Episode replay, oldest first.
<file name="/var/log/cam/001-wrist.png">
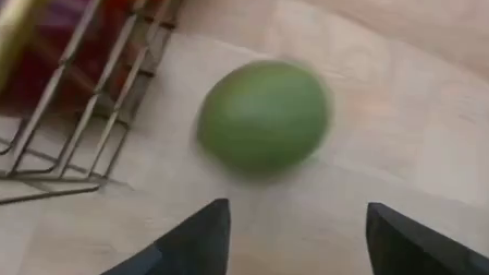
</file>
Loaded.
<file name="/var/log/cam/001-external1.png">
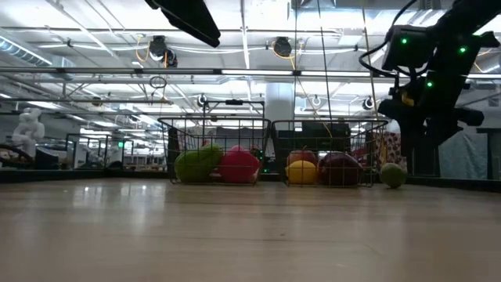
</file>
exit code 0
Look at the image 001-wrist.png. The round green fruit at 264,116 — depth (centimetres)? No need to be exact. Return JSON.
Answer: {"value_cm": 14}
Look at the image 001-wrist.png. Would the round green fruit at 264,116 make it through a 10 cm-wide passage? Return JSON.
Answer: {"value": true}
